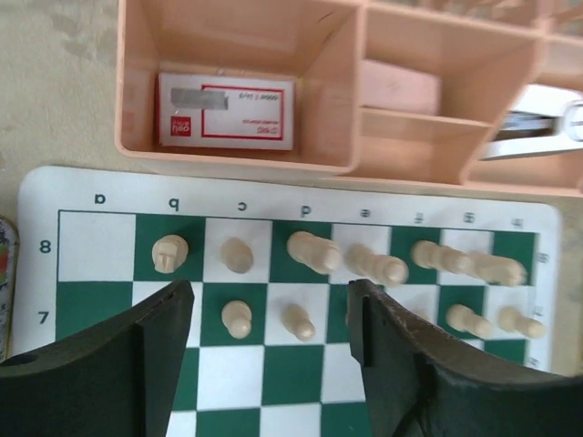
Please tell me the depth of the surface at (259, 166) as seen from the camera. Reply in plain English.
I'd estimate 139 mm.
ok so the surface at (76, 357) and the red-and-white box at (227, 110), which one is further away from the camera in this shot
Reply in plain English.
The red-and-white box at (227, 110) lies farther out.
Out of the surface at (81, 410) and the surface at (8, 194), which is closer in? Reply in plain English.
Closer: the surface at (81, 410)
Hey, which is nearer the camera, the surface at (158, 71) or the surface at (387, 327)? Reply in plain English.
I'd say the surface at (387, 327).
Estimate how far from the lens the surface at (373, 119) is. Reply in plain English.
Roughly 185 mm.
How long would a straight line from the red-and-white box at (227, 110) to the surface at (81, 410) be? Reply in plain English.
160 mm
